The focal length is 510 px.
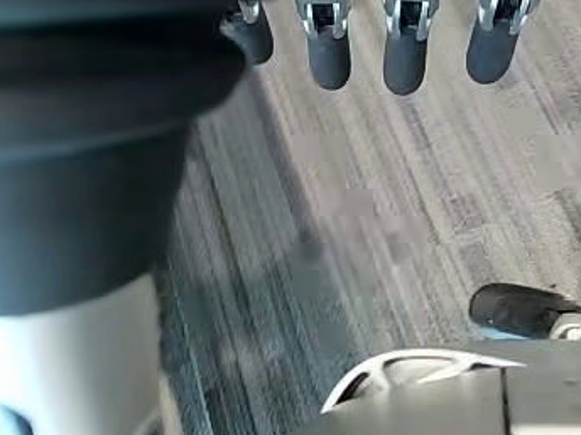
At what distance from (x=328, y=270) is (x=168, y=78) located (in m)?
0.622

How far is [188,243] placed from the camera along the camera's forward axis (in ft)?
2.530

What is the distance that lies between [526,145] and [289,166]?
1.044 feet

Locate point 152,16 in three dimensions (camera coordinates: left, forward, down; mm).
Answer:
(15, 59, -23)

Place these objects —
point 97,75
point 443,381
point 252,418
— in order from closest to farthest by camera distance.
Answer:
point 97,75 → point 443,381 → point 252,418

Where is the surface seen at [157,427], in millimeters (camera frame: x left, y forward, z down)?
(21, 88, 34)

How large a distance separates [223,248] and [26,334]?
0.680m

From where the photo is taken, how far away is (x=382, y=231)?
651 millimetres

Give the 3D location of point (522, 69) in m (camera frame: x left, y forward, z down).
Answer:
(-0.295, 0.607, -0.188)

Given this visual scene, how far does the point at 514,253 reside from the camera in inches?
22.75

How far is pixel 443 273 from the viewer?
61.0cm

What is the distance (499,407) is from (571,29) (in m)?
0.638

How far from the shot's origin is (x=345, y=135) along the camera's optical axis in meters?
0.695

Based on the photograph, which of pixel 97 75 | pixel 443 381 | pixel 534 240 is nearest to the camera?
pixel 97 75

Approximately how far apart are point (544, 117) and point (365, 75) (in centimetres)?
24.8

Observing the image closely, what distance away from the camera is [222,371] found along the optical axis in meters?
0.716

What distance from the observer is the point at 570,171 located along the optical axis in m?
0.564

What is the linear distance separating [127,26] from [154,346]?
0.155 ft

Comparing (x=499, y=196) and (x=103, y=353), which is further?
(x=499, y=196)

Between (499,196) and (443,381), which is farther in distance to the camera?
(499,196)

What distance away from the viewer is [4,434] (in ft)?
0.246

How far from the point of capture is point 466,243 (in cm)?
60.3

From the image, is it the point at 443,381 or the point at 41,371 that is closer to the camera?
the point at 41,371
